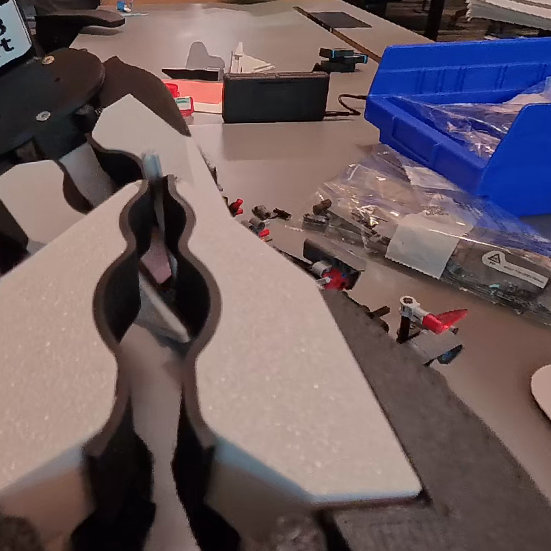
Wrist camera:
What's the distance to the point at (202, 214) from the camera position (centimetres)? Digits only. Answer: 11.4
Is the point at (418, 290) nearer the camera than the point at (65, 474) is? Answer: no
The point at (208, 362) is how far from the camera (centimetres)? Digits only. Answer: 8.1
